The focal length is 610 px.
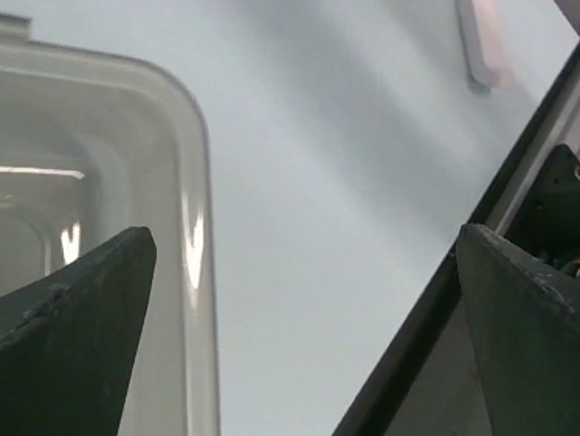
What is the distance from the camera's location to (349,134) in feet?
1.575

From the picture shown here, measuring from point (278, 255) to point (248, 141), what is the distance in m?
0.083

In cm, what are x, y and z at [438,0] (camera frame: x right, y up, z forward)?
(14.3, 21.1, 56.6)

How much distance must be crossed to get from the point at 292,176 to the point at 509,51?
0.312 meters

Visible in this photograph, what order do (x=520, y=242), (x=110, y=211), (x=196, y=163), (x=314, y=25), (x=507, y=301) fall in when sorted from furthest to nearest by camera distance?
(x=520, y=242), (x=314, y=25), (x=110, y=211), (x=196, y=163), (x=507, y=301)

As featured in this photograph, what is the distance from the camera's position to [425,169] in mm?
516

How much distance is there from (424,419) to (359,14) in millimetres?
334

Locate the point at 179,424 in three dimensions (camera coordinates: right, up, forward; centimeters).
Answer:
(-5.3, -9.8, 29.7)

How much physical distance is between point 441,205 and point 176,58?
0.255 meters

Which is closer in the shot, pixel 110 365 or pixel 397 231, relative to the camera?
pixel 110 365

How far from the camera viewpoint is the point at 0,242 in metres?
0.344

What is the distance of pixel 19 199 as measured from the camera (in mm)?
353

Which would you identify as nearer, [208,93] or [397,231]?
[208,93]

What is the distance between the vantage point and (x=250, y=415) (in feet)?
1.308

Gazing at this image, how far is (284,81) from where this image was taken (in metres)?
0.457

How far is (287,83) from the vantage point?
1.506ft

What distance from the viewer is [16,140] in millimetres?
349

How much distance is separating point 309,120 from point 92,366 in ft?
1.211

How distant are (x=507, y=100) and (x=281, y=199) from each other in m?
0.293

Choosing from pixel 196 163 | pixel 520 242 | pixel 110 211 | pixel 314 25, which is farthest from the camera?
pixel 520 242

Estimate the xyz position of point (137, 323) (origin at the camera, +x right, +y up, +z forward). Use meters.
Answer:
(-0.035, -0.024, 0.140)

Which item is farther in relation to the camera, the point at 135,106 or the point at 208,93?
the point at 208,93

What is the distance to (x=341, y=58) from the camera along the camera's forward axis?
491 mm
